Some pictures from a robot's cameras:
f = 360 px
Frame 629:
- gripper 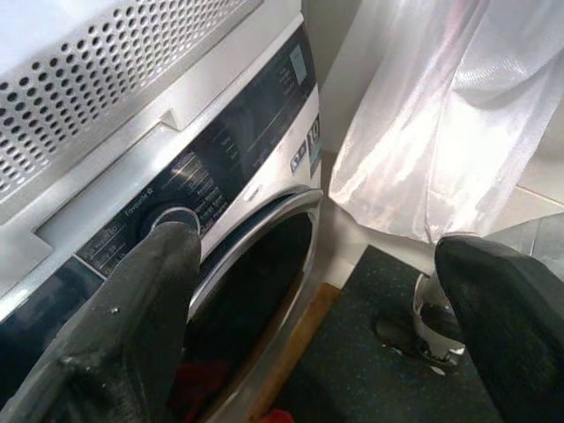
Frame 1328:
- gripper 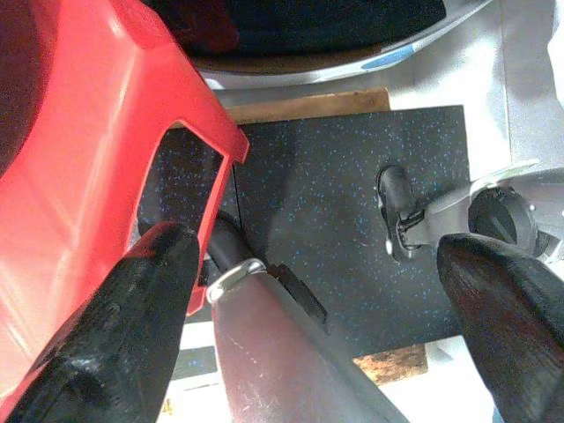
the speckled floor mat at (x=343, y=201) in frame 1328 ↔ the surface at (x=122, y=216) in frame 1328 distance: 50.6cm
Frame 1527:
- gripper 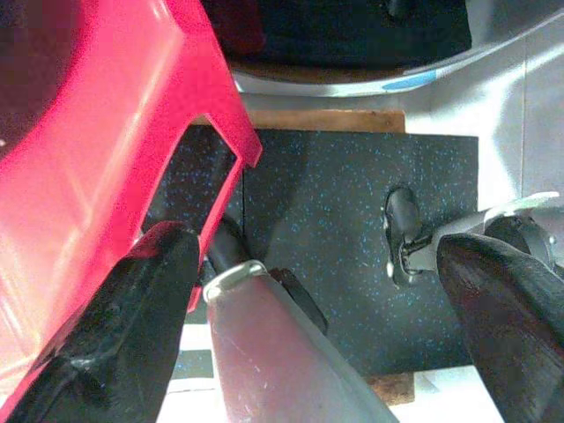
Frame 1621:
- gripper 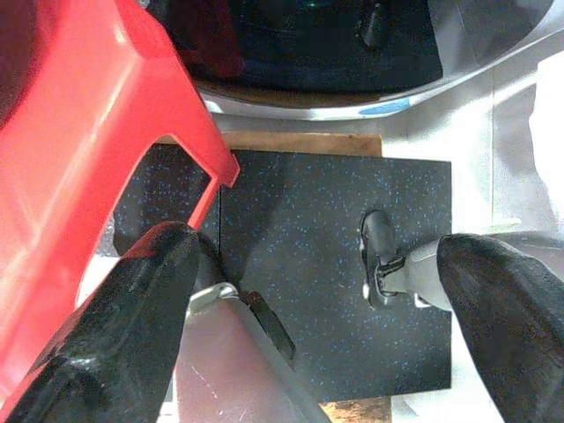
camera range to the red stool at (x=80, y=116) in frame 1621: 19.8cm
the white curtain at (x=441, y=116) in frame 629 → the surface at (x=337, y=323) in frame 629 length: 64.0cm
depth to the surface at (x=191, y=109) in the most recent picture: 32.2cm
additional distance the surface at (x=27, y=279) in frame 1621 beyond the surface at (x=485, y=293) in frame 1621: 11.0cm
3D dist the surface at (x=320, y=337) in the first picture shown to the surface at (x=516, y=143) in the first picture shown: 66.1cm
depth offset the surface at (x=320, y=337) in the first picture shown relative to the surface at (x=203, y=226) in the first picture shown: 56.7cm
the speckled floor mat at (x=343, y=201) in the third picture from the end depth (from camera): 69.3cm
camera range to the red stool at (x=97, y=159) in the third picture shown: 19.0cm
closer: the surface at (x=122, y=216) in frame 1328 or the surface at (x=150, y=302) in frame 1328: the surface at (x=150, y=302) in frame 1328
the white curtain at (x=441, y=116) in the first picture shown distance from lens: 42.7cm
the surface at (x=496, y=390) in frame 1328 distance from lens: 7.6cm
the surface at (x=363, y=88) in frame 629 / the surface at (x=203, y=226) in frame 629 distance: 28.9cm
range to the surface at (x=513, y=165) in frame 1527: 66.7cm
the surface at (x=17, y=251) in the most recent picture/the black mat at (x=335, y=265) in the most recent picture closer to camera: the surface at (x=17, y=251) in the most recent picture
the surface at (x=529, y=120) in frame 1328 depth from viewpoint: 63.1cm
